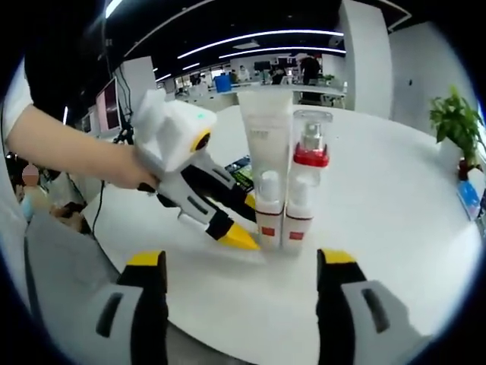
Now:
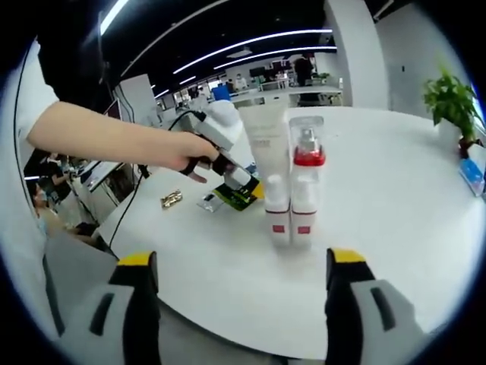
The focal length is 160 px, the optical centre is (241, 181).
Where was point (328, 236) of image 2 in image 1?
[320, 243]
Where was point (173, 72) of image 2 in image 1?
[177, 57]
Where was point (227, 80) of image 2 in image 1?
[230, 71]
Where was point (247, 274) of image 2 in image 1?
[229, 276]
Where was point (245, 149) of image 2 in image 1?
[240, 140]
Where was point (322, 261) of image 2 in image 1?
[313, 267]
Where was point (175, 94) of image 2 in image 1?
[177, 79]
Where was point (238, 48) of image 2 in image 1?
[245, 40]
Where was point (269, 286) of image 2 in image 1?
[253, 291]
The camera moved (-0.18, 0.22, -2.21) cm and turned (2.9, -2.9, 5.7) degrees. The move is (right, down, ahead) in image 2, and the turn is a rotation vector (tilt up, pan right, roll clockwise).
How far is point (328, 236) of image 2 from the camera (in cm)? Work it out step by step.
In image 1: (320, 243)
Lens distortion: too large to triangulate
Depth ≈ 20.7 cm
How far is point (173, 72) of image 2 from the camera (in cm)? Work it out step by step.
In image 1: (177, 57)
Lens distortion: too large to triangulate
Depth ≈ 401.7 cm
